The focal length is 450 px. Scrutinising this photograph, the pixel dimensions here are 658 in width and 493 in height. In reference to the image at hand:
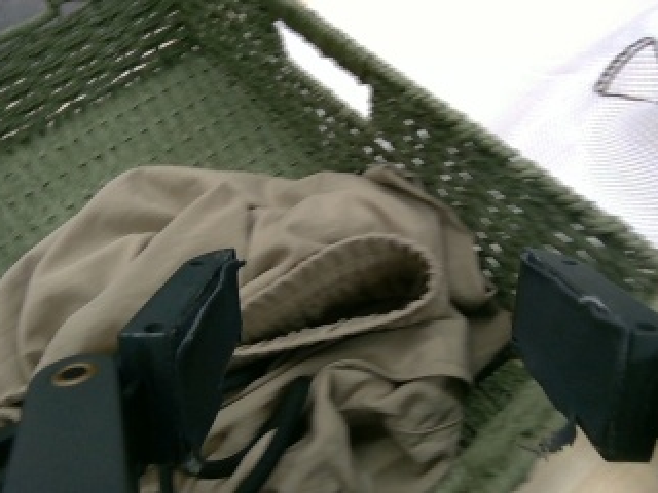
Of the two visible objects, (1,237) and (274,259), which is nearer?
(274,259)

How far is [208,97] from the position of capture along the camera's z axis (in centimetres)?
35.2

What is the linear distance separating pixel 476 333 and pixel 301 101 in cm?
17.6

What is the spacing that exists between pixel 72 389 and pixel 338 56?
0.192m

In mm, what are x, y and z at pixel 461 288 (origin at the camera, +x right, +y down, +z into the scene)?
(64, 20, 212)

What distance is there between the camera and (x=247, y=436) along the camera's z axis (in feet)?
0.537

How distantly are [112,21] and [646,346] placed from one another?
387 millimetres

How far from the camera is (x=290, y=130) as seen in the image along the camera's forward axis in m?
0.326

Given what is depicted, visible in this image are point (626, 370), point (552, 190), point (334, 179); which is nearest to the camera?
point (626, 370)

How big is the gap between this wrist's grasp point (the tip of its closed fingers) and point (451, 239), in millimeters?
113

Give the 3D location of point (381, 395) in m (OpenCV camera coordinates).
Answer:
(0.019, 0.054, 0.160)

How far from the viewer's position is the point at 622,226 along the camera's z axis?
0.478 feet

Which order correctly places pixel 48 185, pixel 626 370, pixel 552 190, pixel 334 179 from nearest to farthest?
pixel 626 370
pixel 552 190
pixel 334 179
pixel 48 185

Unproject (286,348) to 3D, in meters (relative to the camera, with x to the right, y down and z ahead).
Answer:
(-0.015, 0.036, 0.161)

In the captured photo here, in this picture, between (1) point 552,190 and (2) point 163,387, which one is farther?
(1) point 552,190

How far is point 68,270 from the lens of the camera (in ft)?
0.723

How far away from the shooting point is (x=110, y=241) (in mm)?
233

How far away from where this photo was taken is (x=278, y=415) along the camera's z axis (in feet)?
0.534

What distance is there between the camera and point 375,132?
232mm

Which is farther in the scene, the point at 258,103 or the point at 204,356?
the point at 258,103

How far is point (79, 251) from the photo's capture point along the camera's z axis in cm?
22.9

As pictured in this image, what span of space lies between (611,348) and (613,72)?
1.166 feet

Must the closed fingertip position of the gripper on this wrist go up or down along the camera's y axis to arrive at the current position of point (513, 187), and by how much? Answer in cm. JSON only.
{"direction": "up", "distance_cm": 3.1}

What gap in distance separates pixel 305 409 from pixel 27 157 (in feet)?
0.997

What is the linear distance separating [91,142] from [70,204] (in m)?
0.057

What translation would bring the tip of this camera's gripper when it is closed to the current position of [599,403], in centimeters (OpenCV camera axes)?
(3.1, 1.8, -4.2)

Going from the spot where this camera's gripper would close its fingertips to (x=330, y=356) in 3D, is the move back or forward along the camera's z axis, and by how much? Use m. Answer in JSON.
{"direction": "forward", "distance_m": 0.052}
